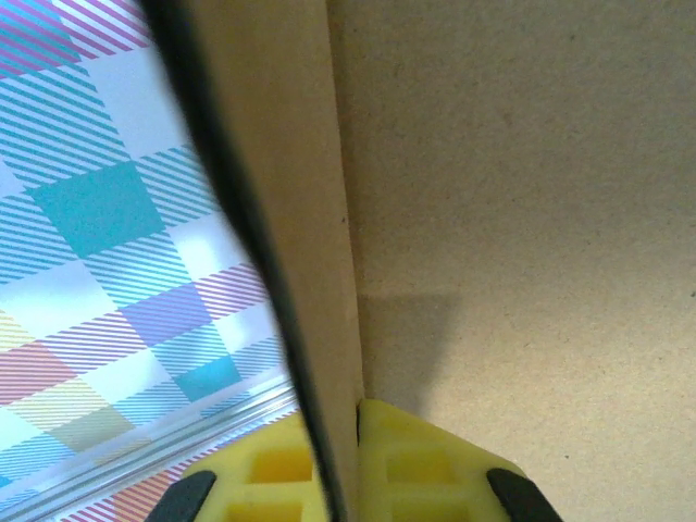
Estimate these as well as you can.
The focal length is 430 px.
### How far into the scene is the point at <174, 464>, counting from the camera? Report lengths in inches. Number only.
27.8

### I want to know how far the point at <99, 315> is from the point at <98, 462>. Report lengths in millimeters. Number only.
349

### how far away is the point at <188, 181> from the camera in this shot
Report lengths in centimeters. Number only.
41.7

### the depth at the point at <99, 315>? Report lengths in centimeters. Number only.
48.3

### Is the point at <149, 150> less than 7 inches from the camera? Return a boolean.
False

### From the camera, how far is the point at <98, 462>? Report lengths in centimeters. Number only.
68.2

